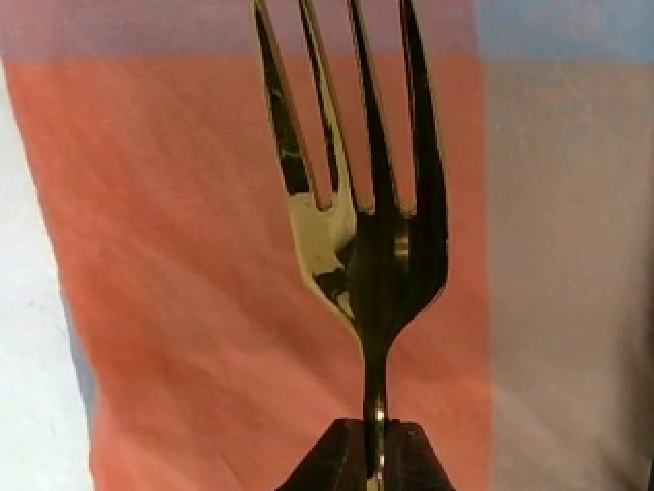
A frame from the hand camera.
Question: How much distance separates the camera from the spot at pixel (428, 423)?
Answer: 0.165 m

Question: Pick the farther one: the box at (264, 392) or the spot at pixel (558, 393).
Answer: This photo doesn't show any box.

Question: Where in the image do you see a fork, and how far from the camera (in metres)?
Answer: (370, 265), 0.128 m

